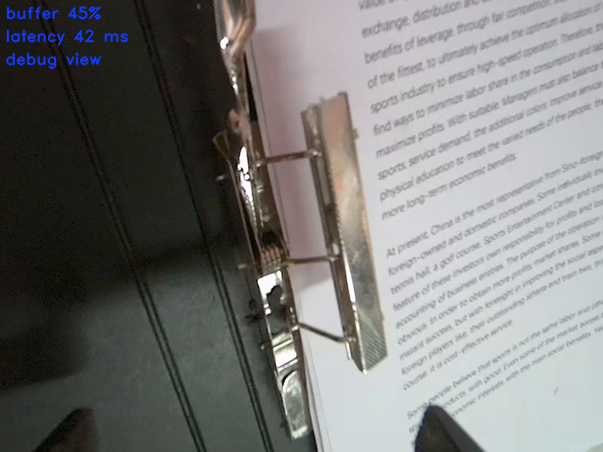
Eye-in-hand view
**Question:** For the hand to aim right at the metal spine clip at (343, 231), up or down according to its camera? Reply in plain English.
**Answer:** Looks like up.

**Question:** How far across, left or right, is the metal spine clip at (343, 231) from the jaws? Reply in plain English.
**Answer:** Estimate: 2.5 centimeters right.

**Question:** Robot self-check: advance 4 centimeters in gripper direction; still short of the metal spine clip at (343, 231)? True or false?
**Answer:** False

